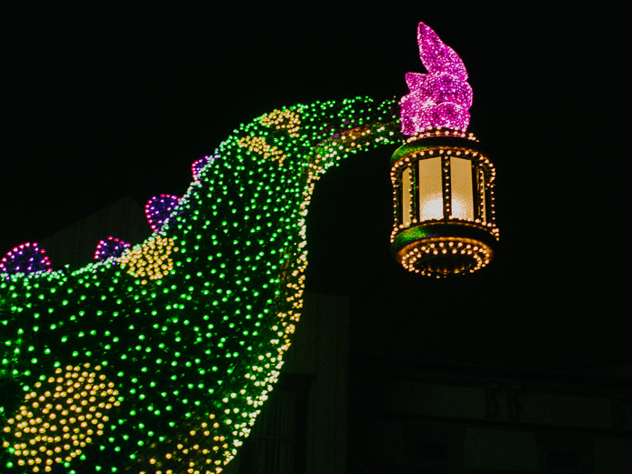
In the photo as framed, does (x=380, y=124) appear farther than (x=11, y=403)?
Yes

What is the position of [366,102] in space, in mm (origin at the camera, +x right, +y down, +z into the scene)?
(340, -913, 7074)

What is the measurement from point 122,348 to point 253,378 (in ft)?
2.84

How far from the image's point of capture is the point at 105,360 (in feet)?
19.6

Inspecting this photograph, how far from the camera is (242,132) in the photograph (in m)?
6.91

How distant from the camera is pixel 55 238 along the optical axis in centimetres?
1501

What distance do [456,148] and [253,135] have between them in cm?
144

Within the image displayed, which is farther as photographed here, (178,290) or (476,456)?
(476,456)

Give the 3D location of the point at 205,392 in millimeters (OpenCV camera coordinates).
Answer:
(-655, 925, 6179)

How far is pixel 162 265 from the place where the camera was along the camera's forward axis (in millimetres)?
6405

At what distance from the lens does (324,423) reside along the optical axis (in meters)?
13.6

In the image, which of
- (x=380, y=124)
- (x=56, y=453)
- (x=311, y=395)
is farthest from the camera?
(x=311, y=395)

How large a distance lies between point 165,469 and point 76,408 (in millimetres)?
746

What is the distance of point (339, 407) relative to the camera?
13.7 meters

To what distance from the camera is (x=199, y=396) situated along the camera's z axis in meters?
6.14

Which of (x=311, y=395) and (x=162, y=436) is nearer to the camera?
(x=162, y=436)

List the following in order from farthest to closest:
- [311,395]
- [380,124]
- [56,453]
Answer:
1. [311,395]
2. [380,124]
3. [56,453]

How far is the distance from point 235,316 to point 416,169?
1416 mm

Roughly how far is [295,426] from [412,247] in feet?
26.3

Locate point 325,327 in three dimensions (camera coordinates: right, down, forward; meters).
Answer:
(0.12, 1.22, 14.01)

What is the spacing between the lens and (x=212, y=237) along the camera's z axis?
654 cm

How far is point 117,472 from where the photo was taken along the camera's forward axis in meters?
6.09

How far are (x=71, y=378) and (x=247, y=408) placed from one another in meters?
1.13
